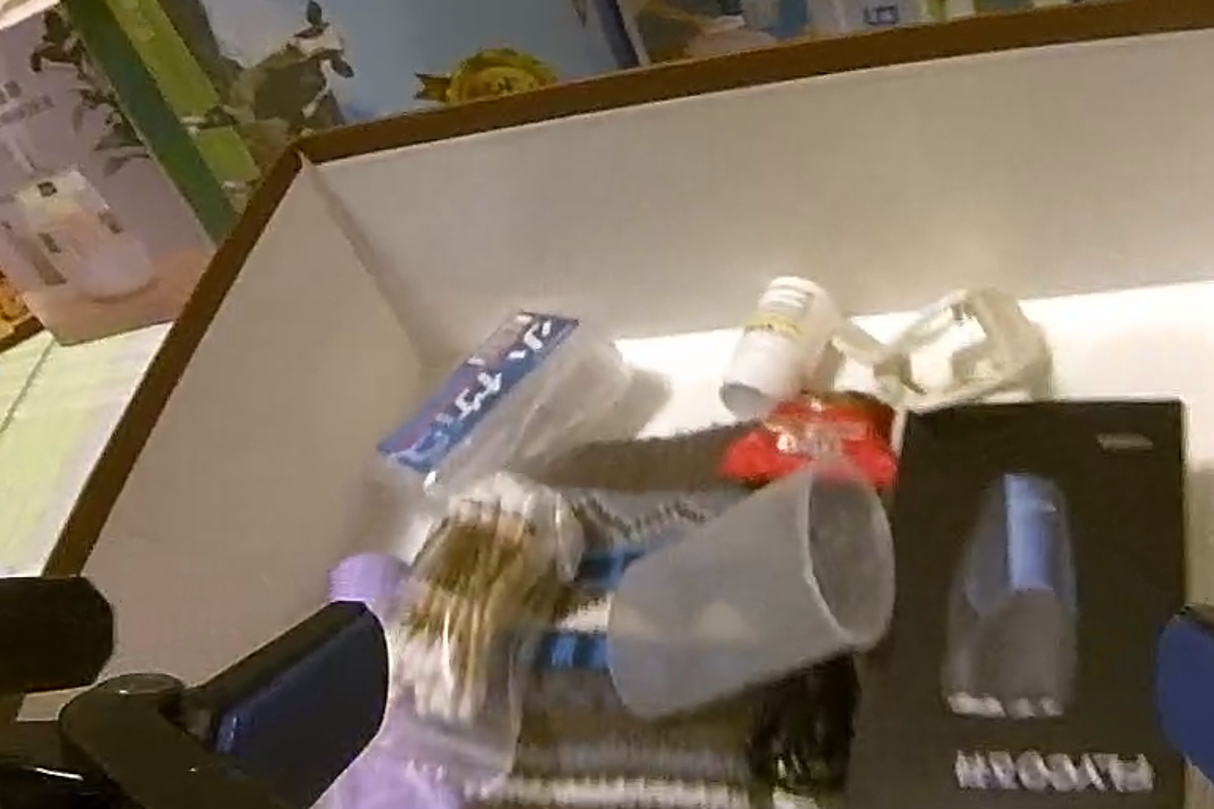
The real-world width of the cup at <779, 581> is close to 4.4 cm.
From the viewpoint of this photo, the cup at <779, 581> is 27.9 cm away.
